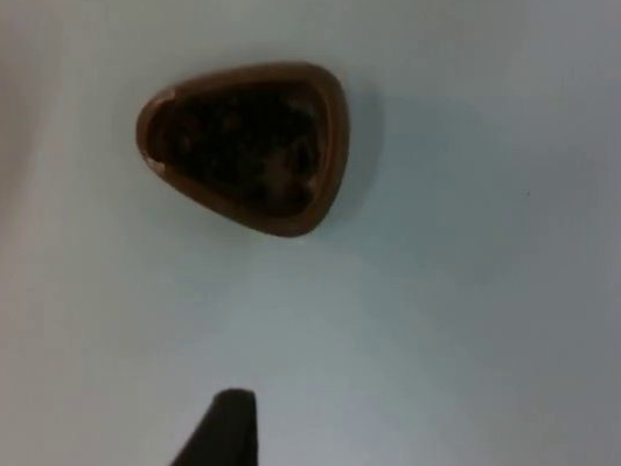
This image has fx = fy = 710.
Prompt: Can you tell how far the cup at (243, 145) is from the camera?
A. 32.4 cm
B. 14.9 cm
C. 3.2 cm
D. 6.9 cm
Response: A

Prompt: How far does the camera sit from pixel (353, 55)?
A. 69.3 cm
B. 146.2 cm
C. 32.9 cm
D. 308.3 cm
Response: C

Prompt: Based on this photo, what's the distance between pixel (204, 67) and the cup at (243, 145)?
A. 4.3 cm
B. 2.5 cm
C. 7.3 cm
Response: A

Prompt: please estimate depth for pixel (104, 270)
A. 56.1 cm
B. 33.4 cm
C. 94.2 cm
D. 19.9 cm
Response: B

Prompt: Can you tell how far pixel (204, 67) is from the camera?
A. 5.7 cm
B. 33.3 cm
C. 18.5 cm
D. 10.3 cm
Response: B

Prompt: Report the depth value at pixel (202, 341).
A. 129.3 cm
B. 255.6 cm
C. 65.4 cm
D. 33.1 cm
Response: D

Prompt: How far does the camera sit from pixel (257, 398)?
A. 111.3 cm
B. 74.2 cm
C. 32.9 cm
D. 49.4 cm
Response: C

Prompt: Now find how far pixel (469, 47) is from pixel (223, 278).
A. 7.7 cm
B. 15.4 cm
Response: B

